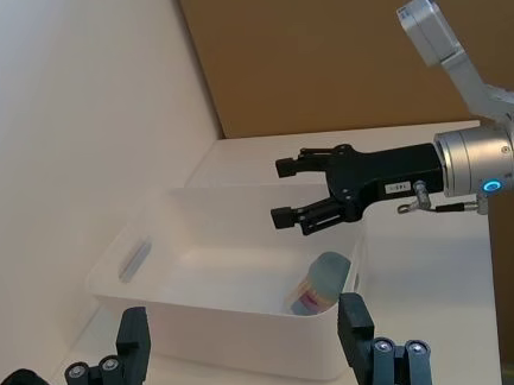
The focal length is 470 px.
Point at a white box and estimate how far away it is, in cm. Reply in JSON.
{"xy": [202, 258], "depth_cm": 68.1}
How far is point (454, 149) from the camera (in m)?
0.390
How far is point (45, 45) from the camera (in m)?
0.600
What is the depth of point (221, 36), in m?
0.864
